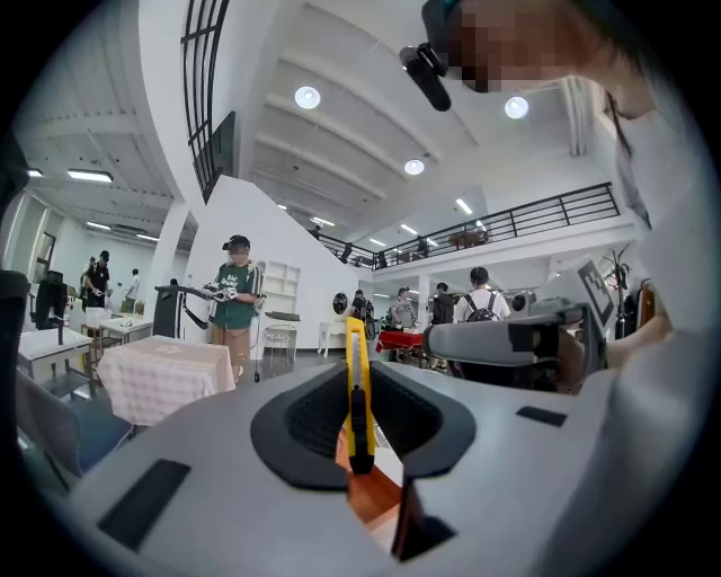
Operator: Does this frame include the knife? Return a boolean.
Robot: true
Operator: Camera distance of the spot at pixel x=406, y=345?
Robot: 2.45 meters
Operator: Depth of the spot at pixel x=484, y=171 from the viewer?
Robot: 3.60 meters
